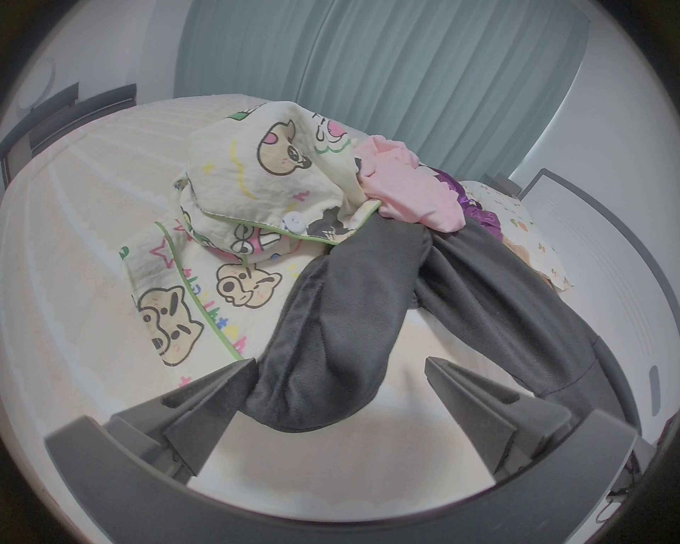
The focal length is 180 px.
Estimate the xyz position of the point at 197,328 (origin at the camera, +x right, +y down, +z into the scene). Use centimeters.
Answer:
(-8.6, 3.4, 9.1)

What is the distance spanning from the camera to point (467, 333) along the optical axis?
12.1 cm

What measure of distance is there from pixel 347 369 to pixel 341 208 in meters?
0.11

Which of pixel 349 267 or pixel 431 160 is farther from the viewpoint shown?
pixel 431 160

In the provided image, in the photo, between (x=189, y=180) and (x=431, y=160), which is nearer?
(x=189, y=180)

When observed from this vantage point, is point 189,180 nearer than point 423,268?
Yes

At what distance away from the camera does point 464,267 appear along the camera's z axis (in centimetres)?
14.0

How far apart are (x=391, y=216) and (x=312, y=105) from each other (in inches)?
60.57

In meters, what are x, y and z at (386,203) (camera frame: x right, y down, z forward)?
(0.041, -0.059, 0.151)

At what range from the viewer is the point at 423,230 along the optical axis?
0.495ft

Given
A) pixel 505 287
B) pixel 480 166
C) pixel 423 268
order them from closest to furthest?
pixel 505 287 → pixel 423 268 → pixel 480 166

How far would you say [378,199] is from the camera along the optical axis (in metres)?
0.15

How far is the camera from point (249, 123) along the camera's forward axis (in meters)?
0.08

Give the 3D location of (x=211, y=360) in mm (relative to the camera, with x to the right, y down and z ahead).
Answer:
(-71, 49, 83)

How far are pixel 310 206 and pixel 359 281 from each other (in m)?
0.06

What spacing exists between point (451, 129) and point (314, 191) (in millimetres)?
1492

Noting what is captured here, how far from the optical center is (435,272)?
5.84 inches

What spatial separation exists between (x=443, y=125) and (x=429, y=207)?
1.41 meters

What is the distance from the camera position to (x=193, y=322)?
0.09 m

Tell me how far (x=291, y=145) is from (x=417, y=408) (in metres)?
0.20

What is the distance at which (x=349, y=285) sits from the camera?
112mm

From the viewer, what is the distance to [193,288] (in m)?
0.11

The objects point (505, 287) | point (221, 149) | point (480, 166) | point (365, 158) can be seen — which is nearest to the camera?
point (221, 149)
